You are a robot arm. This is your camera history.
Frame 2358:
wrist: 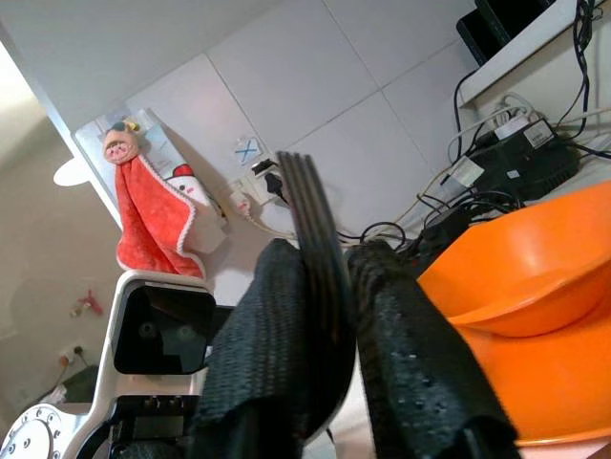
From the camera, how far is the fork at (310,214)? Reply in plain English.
About 9 cm from the camera.
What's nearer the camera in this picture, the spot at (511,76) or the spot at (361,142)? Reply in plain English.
Pretty sure it's the spot at (511,76).
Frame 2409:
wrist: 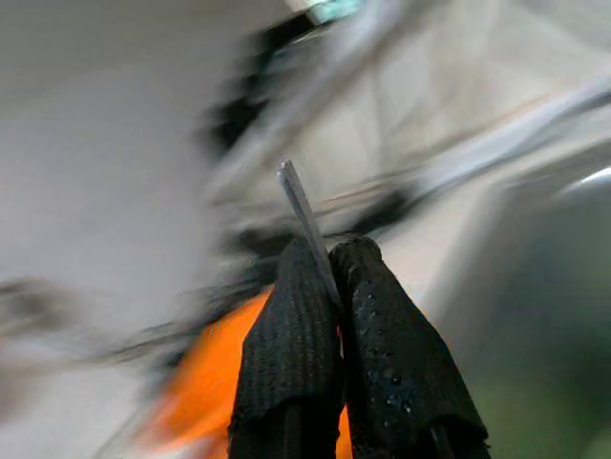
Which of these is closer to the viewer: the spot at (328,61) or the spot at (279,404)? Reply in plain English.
The spot at (279,404) is closer.
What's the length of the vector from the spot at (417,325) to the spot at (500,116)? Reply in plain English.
That's roughly 43 cm.
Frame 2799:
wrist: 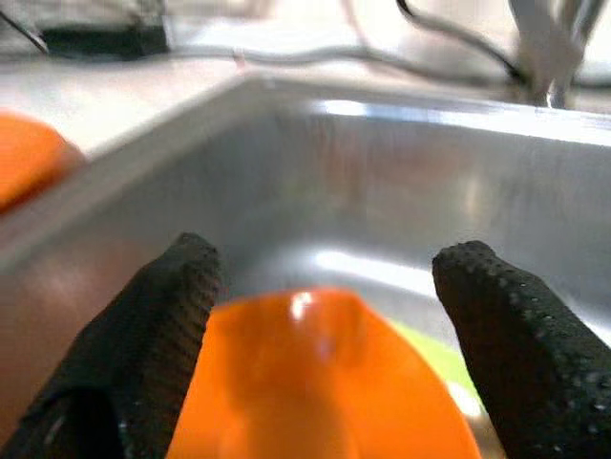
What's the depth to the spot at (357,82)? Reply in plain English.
Its depth is about 35 cm.
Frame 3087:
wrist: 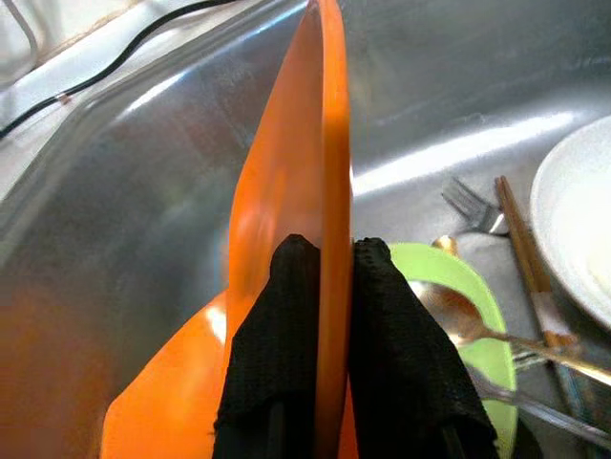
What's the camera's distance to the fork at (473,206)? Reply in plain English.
The camera is 29 cm from the fork at (473,206).
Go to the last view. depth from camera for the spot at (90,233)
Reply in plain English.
26 cm, roughly.
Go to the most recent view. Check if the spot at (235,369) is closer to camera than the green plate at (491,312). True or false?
true
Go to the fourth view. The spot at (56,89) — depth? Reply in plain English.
Maybe 38 cm.
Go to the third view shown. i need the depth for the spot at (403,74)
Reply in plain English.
37 cm or so.
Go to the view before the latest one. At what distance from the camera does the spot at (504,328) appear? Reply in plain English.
Maybe 7 cm.
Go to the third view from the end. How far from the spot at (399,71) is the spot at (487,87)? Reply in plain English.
Roughly 10 cm.
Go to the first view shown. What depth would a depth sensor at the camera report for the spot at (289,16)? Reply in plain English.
The camera is 84 cm from the spot at (289,16).
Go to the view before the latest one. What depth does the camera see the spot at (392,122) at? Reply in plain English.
31 cm.
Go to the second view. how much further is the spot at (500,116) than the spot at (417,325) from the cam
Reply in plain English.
I'd say 36 cm.
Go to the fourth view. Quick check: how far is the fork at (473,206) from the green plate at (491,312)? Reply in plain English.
Estimated: 9 cm.
